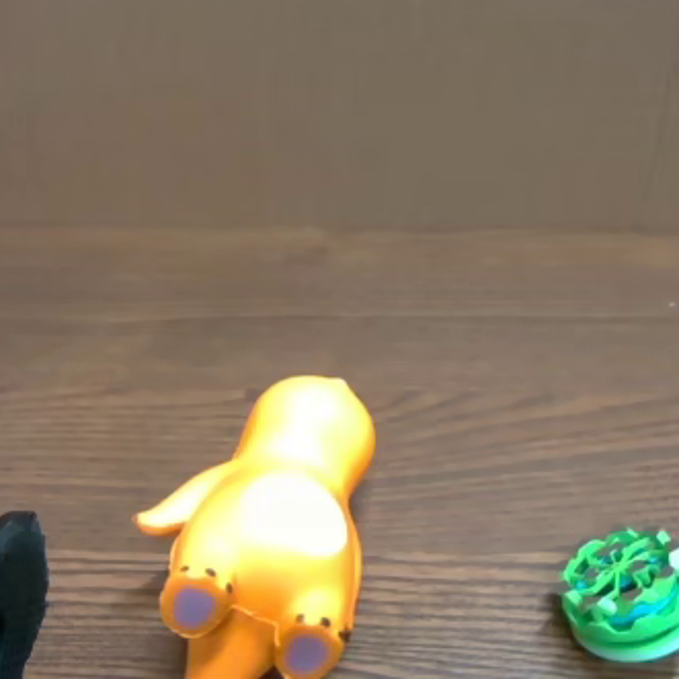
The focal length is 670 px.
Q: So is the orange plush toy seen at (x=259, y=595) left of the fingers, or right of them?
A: left
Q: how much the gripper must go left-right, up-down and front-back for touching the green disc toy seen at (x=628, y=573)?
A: right 95 mm / down 124 mm / forward 109 mm
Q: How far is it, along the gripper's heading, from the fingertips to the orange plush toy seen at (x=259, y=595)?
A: 78 mm
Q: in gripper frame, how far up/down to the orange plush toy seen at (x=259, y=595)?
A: down 100 mm
